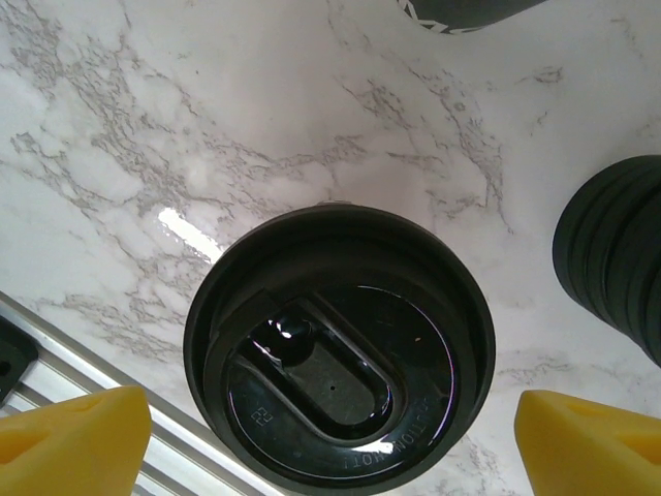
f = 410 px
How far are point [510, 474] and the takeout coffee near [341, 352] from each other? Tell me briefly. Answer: Somewhere around 23.1 cm.
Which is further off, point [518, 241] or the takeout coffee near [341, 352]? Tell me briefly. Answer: Point [518, 241], I'd say.
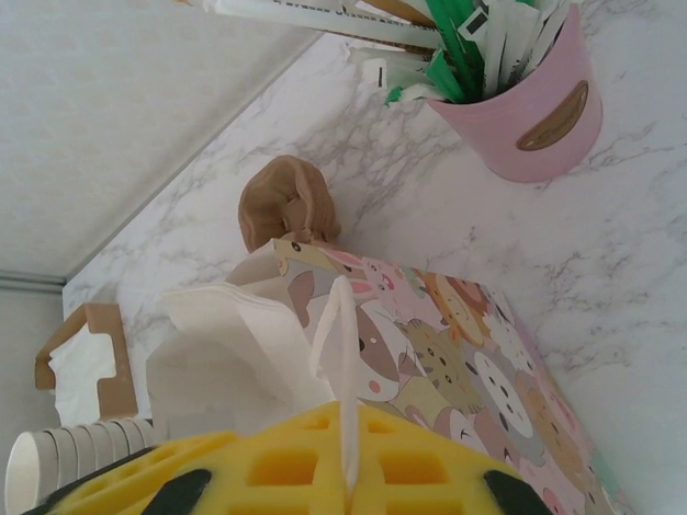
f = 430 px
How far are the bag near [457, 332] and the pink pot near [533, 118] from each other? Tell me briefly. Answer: Somewhere around 15.0 cm.
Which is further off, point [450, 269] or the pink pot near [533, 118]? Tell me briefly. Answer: Point [450, 269], I'd say.
